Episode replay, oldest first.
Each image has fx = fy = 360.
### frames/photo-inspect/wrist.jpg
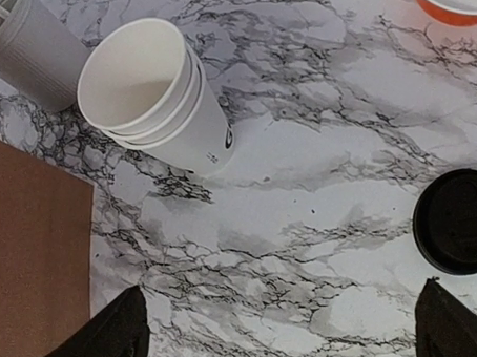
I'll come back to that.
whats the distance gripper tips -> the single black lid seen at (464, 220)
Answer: 21.8 cm.
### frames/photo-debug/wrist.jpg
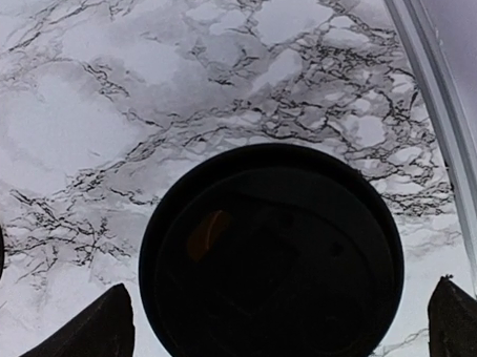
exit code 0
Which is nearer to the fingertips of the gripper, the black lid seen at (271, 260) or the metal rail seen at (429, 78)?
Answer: The black lid.
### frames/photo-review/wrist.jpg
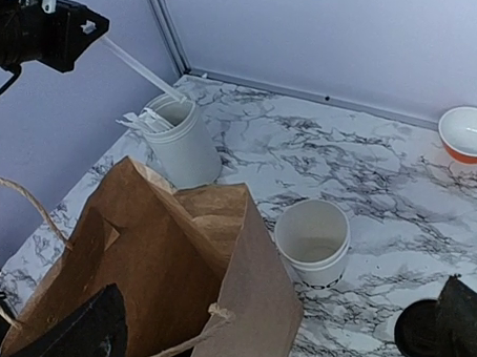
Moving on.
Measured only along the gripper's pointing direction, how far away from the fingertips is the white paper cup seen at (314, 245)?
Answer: 27.8 cm.
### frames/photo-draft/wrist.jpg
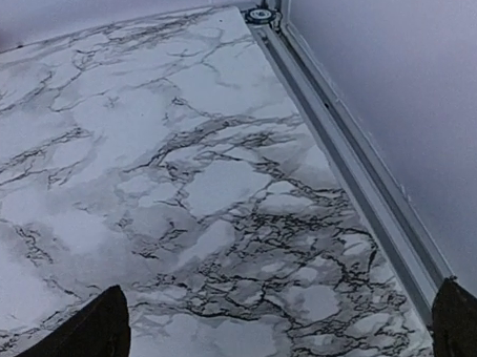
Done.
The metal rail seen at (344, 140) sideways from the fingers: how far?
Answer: Right: 5.5 cm.
